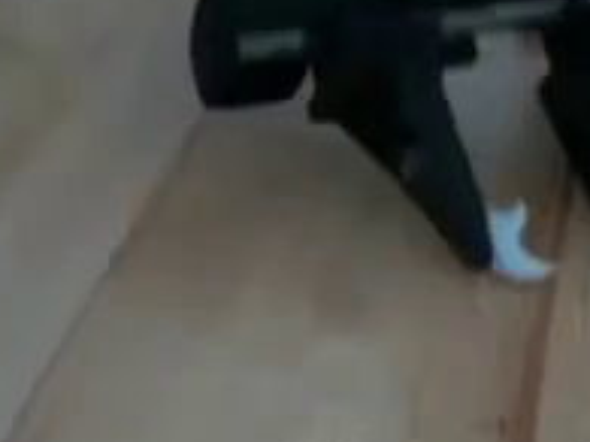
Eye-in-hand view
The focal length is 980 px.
Quick sanity check: the point at (25, 128) more than 50 centimeters out from the camera? Reply YES or NO. Answer: NO
Tell me the distance from the camera to the point at (437, 213). Answer: Approximately 30.6 centimeters
What's the camera's distance to the point at (434, 280)? Answer: Approximately 30.9 centimeters
At what distance from the camera does the point at (561, 207) appear? Answer: Approximately 33.6 centimeters
Length of the straight line joining the point at (313, 234) and the point at (437, 213)? Answer: Approximately 4.3 centimeters
Which of the point at (579, 416) and the point at (313, 234) is at the front, depth-wise? Answer: The point at (579, 416)
Estimate depth: the point at (458, 225). Answer: Approximately 30.1 centimeters
Tell me how far it is between the point at (25, 128) and the point at (434, 280). Answer: Approximately 15.7 centimeters
